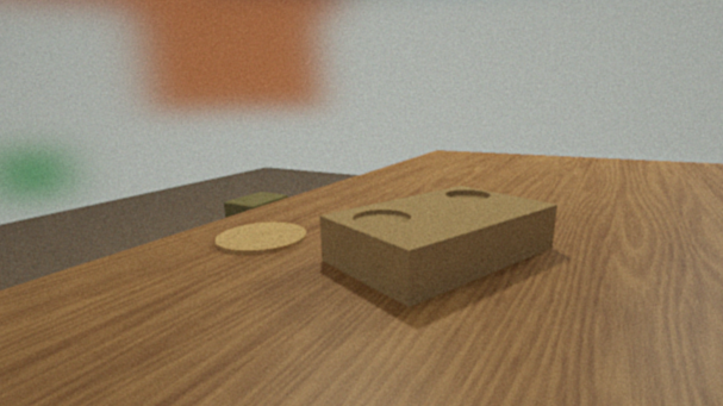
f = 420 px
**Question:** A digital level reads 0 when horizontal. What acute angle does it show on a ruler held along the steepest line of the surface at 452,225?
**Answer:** approximately 0°

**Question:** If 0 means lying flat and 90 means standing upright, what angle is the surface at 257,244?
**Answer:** approximately 1°

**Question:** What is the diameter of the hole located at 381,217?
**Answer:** approximately 49 mm

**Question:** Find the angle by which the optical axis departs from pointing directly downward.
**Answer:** approximately 76°

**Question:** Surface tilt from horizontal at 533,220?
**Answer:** approximately 90°

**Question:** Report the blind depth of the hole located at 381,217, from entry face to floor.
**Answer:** approximately 4 mm

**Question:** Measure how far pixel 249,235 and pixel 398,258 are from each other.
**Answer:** approximately 205 mm

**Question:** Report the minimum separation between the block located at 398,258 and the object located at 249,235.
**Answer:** approximately 48 mm

